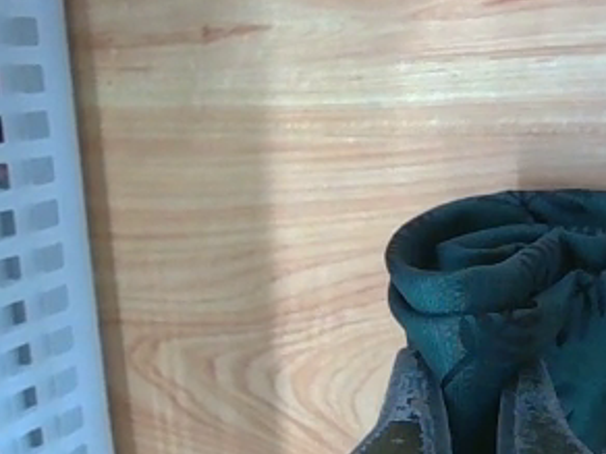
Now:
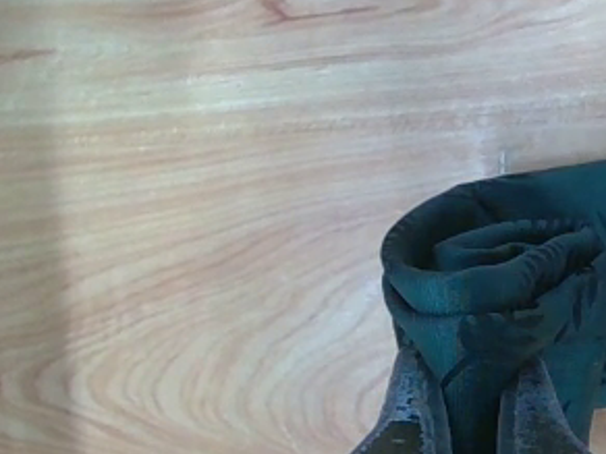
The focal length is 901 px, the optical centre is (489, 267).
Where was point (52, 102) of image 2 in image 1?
[267, 82]
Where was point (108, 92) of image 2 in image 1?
[321, 75]
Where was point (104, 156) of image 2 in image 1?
[314, 145]
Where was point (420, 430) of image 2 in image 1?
on the gripper
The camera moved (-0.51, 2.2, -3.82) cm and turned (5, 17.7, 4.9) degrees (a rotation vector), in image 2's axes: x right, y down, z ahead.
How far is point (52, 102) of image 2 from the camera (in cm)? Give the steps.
In image 1: (267, 82)
Lens distortion: small
Corrected for the turn = (267, 82) rotated by (-5, -17.7, -4.9) degrees = (-72, 178)
Shift in x = -72 - 52 = -124 px
Pixels from centre = -72 - 489 = -561 px
Depth = (focal length × move right - pixels from centre × move ahead) / shift = (901 × (-0.51) - (-561) × (-3.82)) / (-124) = (-459.51 - 2143.02) / (-124) = -2602.53 / (-124) = 21.0 cm
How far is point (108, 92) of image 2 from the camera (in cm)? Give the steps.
In image 1: (321, 75)
Lens distortion: small
Corrected for the turn = (321, 75) rotated by (-5, -17.7, -4.9) degrees = (-5, 168)
Shift in x = -5 - 108 = -113 px
Pixels from centre = -5 - 489 = -494 px
Depth = (focal length × move right - pixels from centre × move ahead) / shift = (901 × (-0.51) - (-494) × (-3.82)) / (-113) = (-459.51 - 1887.08) / (-113) = -2346.59 / (-113) = 20.8 cm
